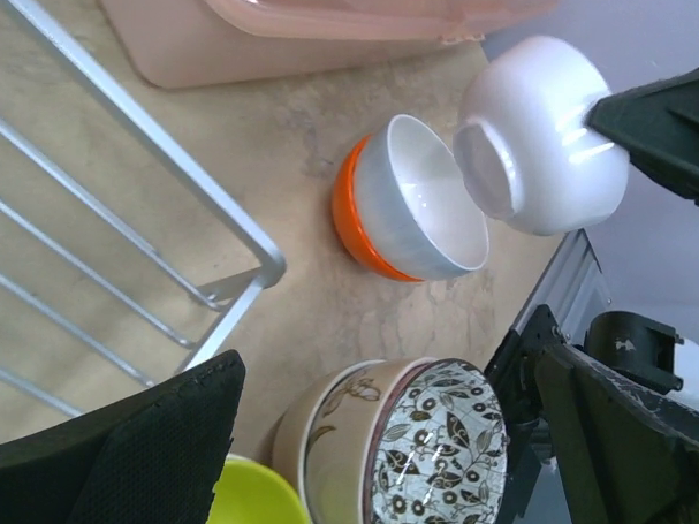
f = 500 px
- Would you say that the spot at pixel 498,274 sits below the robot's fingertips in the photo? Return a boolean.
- false
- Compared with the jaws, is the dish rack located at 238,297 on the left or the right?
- left
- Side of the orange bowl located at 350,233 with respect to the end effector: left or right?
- left
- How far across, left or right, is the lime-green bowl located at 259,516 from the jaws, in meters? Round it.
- left 0.07 m
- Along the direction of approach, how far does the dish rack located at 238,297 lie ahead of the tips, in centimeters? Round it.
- 7 cm
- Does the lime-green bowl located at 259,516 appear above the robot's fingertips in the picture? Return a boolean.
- false
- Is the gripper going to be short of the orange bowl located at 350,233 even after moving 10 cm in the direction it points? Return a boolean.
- true
